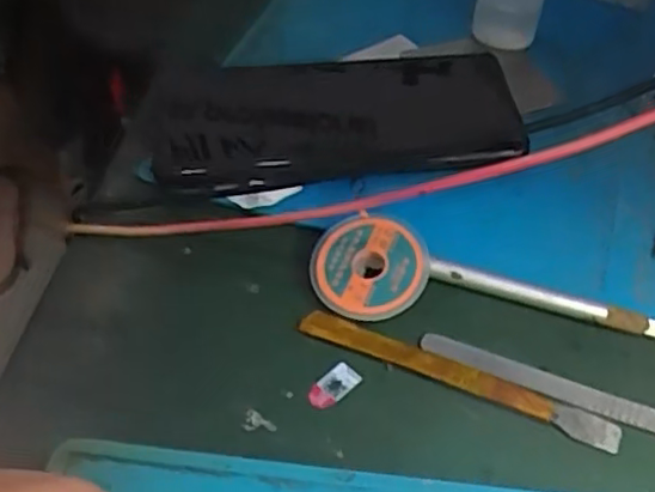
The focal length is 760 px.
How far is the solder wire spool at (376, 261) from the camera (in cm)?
29.6
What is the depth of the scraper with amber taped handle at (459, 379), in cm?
27.5
